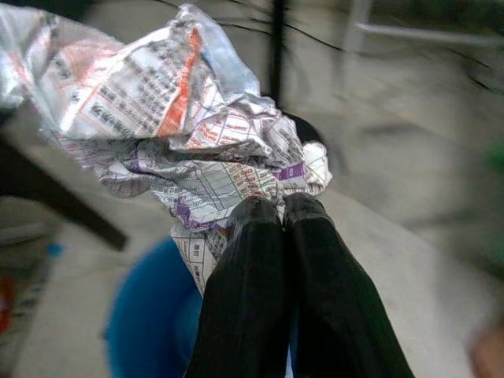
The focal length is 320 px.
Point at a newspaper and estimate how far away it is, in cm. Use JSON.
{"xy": [163, 113], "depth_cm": 10.2}
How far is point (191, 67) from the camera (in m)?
0.109
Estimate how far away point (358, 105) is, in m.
0.910
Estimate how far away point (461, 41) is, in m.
0.813
